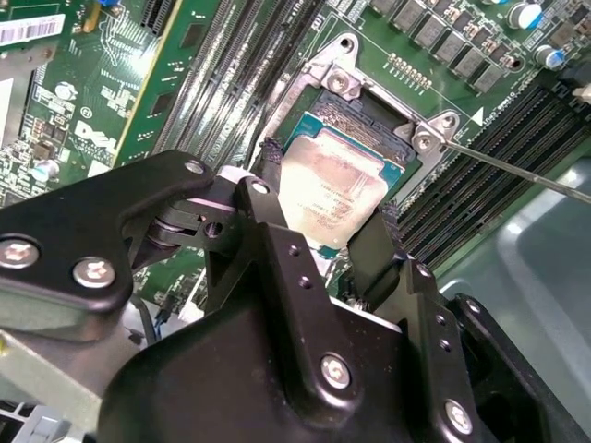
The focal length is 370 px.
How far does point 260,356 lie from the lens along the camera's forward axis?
65 mm

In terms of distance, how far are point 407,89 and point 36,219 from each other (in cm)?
14.1

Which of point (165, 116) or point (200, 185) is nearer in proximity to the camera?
point (200, 185)

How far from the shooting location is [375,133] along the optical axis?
0.532 feet

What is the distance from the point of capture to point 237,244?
109 millimetres

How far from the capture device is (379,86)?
15.4cm

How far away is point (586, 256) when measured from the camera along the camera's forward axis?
5.86 inches

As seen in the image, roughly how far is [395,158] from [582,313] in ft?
0.312

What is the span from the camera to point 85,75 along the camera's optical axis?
0.516ft

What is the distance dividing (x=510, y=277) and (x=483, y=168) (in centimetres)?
5.4

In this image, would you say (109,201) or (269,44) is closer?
(109,201)

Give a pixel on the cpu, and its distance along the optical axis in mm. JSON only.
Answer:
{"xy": [334, 192], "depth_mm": 143}

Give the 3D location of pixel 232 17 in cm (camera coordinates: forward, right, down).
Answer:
(14.0, -2.4, -7.8)

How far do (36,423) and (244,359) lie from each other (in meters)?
0.223

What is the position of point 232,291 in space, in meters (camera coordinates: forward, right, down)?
(0.093, -0.016, 0.018)

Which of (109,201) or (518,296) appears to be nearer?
(109,201)

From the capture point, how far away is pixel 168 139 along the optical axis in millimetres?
167

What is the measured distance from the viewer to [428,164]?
0.170m
